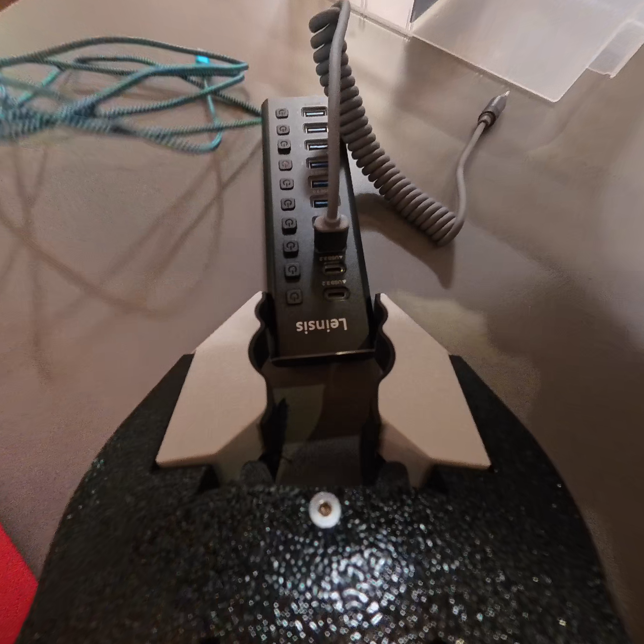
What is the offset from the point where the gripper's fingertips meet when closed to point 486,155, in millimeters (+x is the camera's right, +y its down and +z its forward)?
(114, -101, 36)

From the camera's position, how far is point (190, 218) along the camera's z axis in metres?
0.170

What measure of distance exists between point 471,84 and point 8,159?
0.338 metres

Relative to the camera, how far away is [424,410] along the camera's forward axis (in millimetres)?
73

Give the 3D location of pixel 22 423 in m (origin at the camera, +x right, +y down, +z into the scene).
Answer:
(-0.147, 0.050, 0.133)

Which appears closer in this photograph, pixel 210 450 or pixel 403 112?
pixel 210 450

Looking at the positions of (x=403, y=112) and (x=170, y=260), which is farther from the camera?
(x=403, y=112)

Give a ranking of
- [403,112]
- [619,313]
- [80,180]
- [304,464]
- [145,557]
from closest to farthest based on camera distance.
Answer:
1. [145,557]
2. [304,464]
3. [619,313]
4. [80,180]
5. [403,112]

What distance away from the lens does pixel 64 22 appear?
0.749 ft

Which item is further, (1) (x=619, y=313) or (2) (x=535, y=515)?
(1) (x=619, y=313)

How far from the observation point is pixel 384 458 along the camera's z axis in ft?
0.248

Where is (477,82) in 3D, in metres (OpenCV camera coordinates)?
(0.122, -0.187, 0.211)

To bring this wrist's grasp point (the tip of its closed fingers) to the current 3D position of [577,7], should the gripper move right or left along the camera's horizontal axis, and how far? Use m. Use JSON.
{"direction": "right", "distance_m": 0.162}

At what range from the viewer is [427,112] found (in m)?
0.201

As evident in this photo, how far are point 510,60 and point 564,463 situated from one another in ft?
0.927

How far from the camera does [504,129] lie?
0.642 feet

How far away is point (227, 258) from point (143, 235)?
2.19 inches

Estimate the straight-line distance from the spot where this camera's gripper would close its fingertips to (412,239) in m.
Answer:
0.068

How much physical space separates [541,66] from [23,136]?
0.377m

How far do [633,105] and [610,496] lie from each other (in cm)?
27.6

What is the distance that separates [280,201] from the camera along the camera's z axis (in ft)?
0.481

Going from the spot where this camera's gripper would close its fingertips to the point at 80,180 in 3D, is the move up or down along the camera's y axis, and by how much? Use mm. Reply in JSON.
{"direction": "up", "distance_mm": 78}

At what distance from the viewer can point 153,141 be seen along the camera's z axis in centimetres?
19.0

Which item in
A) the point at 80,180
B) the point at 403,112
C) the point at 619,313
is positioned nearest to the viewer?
the point at 619,313

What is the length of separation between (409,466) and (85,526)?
6.8 centimetres

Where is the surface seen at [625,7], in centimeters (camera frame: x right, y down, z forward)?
(17.6, -18.3, 15.7)

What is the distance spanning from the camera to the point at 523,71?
0.208 meters
